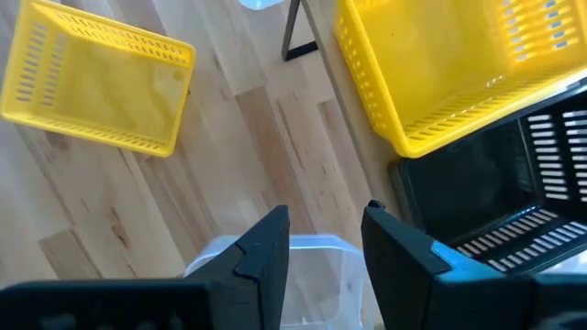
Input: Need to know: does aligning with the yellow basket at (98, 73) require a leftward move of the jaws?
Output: yes
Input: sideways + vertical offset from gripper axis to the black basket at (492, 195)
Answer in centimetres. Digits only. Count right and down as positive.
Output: 16, 6
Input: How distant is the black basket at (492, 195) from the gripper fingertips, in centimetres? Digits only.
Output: 23
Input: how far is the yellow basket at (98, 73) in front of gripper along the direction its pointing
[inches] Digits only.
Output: 10
